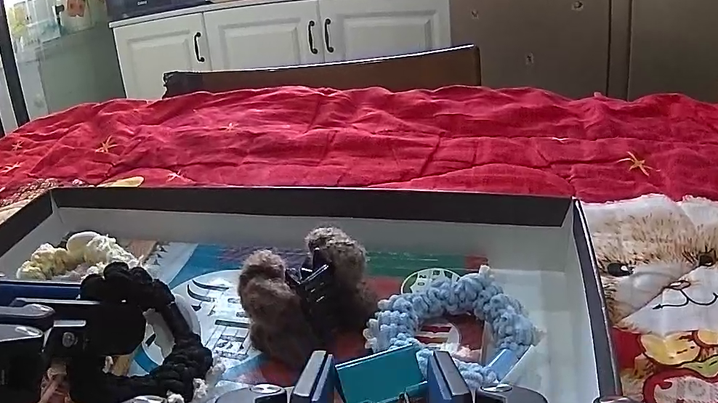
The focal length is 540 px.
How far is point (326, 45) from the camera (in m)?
1.71
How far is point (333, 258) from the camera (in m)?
0.20
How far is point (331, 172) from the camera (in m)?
0.38
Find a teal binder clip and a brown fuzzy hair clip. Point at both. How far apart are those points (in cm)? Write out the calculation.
Teal binder clip: pixel (378, 380), depth: about 13.0 cm
Brown fuzzy hair clip: pixel (298, 308), depth: about 18.9 cm
Offset across the image: about 3.0 cm
Depth offset = 18.9 - 13.0 = 5.9 cm
Straight-line distance = sqrt(offset across the image^2 + depth offset^2) = sqrt(3.0^2 + 5.9^2) = 6.6 cm
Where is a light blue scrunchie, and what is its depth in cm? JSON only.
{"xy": [476, 295], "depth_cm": 21.3}
